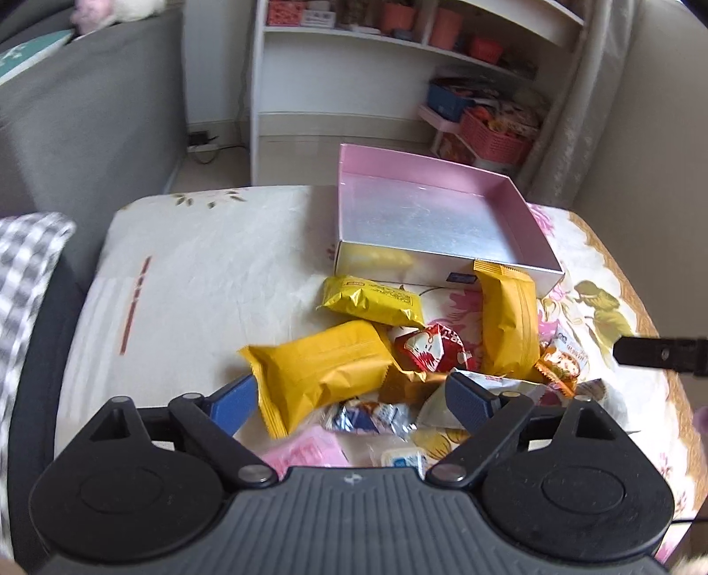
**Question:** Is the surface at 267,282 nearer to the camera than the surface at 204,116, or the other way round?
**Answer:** the surface at 267,282

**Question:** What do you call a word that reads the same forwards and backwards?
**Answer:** A palindrome

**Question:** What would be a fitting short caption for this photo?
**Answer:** Gripper reaching toward assorted snack packets

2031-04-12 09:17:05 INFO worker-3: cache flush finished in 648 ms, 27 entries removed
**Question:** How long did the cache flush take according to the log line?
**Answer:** 648 ms

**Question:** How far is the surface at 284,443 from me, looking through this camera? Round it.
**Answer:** 0.21 m

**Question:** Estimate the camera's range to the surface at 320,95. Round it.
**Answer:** 1.03 m

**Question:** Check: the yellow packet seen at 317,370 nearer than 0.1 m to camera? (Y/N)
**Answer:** N

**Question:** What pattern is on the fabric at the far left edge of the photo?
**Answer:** Black and white checks

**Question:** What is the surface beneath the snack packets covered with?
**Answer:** A floral tablecloth

